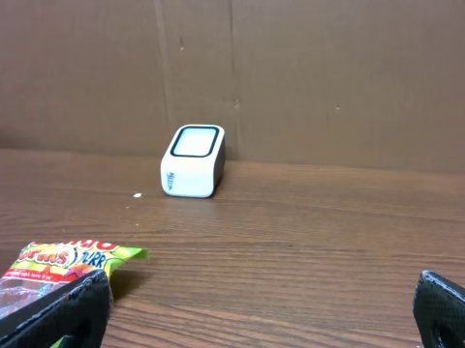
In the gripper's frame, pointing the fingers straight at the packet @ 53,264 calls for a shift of 20.7 cm to the left and 14.1 cm down.
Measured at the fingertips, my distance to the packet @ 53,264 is 30.3 cm.
